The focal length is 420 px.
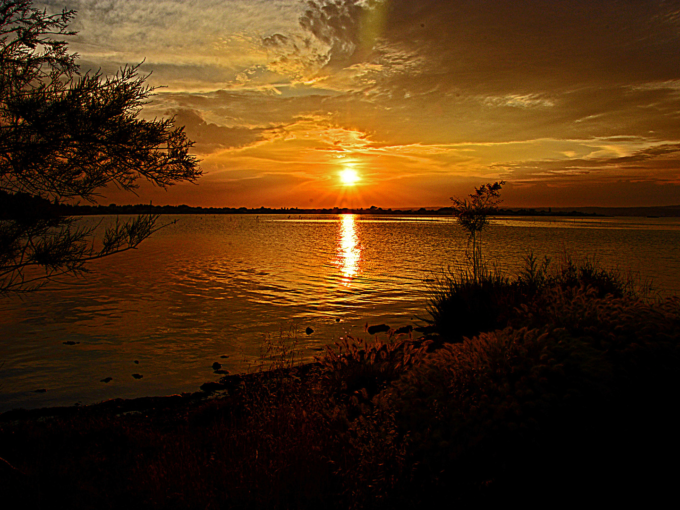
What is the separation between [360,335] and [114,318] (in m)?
9.37

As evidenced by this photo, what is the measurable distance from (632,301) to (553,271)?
11.7 m

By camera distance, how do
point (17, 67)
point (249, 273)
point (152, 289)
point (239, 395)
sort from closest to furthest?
1. point (17, 67)
2. point (239, 395)
3. point (152, 289)
4. point (249, 273)

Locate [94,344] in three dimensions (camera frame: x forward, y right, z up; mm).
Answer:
(12630, -7339, -2665)

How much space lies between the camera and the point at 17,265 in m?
4.39

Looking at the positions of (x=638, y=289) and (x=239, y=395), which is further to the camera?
(x=638, y=289)

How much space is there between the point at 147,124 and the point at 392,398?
4.69 meters

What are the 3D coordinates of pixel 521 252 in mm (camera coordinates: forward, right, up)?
(34038, 14771, 170)

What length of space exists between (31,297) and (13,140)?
725 inches

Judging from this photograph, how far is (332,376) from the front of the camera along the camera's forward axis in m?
8.20

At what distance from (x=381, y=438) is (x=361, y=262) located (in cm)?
2655

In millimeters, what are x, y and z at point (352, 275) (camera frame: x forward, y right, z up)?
(25370, 732, -1215)

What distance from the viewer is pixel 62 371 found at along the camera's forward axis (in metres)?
10.5

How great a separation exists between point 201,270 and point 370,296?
13.5m

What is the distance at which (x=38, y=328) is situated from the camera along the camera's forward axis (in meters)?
14.2

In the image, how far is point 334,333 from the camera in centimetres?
1362

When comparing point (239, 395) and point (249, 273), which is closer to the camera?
point (239, 395)

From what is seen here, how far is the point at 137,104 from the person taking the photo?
518 centimetres

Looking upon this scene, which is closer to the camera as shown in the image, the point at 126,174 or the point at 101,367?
the point at 126,174

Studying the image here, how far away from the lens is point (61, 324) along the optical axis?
1472 centimetres

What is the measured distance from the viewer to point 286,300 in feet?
60.7

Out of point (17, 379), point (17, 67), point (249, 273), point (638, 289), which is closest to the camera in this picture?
point (17, 67)

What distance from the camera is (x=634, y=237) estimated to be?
5684cm
